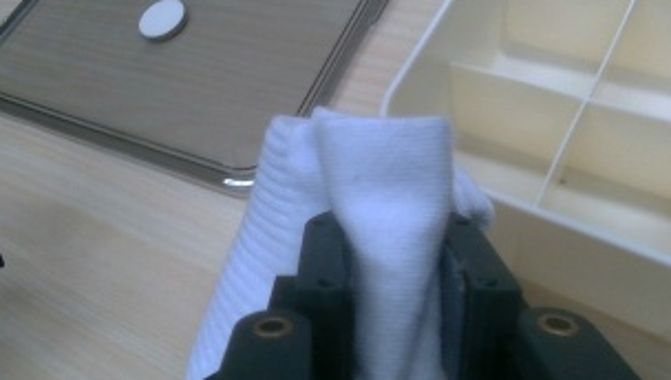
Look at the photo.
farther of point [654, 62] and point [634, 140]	Point [654, 62]
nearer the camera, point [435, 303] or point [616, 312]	Point [435, 303]
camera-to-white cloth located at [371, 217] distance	8.4 cm
